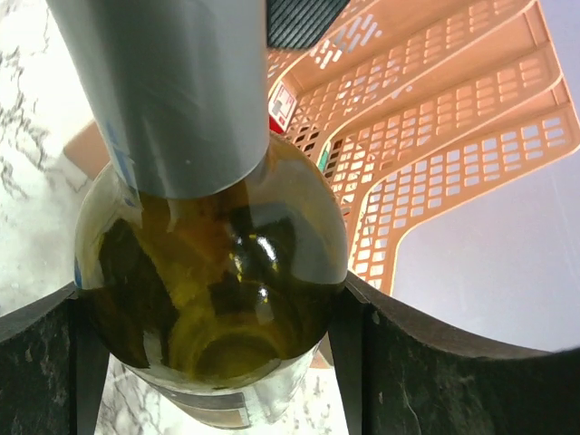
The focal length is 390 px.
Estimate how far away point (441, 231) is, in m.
0.571
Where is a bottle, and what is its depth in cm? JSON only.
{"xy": [211, 239], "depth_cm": 9.0}
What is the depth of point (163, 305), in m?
0.095
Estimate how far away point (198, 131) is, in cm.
7.4
